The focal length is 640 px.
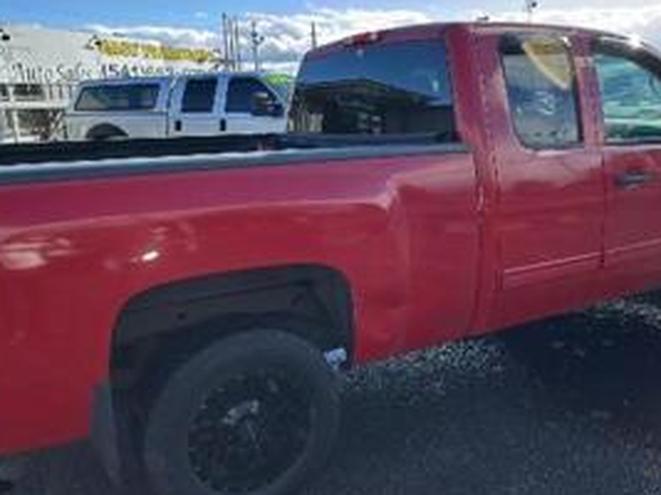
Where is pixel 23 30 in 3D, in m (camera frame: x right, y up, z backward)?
(-8.02, 5.62, -17.00)

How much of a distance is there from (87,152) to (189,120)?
8206mm

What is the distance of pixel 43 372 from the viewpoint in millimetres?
2162

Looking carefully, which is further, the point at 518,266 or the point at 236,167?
the point at 518,266

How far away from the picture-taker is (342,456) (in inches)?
126

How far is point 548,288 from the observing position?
3401 mm

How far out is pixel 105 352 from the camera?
2.24 m

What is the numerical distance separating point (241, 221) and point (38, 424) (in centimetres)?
101

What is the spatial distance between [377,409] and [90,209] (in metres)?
2.17

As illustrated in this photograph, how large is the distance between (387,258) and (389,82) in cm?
109

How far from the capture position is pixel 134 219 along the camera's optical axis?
7.14 ft

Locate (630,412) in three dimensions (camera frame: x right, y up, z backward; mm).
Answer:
(1682, -930, -3571)

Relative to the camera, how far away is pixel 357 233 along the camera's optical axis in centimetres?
266

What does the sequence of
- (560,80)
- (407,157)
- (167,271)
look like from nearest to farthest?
1. (167,271)
2. (407,157)
3. (560,80)

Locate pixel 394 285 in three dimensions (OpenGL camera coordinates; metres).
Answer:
(0.28, -0.17, -2.82)

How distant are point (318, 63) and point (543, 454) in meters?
2.56

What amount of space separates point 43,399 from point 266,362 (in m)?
0.84

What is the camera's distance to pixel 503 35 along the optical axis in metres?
3.18

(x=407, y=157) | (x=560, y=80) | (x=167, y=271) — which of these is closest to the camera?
(x=167, y=271)

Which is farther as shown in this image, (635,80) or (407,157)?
(635,80)

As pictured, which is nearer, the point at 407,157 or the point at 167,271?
the point at 167,271

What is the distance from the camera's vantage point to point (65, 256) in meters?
2.08

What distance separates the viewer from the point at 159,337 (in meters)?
2.62
